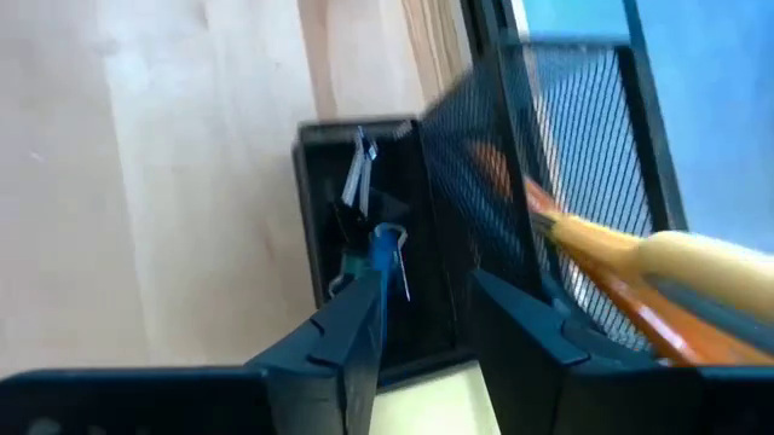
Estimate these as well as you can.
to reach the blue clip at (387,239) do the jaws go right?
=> no
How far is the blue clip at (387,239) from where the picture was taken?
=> About 175 mm.
